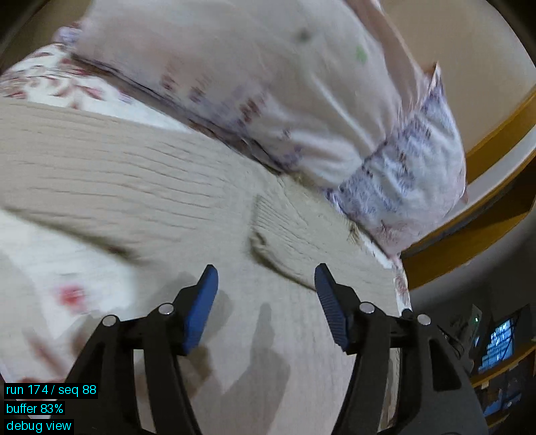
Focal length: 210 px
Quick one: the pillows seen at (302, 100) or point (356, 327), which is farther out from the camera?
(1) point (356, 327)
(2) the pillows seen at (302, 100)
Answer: 2
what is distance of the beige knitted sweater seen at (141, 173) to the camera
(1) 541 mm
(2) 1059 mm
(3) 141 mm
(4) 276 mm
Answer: 3
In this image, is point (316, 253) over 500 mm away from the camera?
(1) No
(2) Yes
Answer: 1
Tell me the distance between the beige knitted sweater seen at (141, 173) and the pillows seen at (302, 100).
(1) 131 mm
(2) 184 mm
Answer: 2
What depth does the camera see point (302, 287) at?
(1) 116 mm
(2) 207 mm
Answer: 2
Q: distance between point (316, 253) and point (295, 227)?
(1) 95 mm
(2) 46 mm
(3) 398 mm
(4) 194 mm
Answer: 2
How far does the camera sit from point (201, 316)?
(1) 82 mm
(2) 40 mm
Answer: 1
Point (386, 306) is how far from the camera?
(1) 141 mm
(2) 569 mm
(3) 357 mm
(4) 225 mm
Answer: 3
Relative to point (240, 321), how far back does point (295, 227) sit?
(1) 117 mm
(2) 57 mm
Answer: 1
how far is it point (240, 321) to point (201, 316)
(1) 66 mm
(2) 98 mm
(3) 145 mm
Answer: 1
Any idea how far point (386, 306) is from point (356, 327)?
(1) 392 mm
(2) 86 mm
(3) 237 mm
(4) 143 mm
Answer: 1
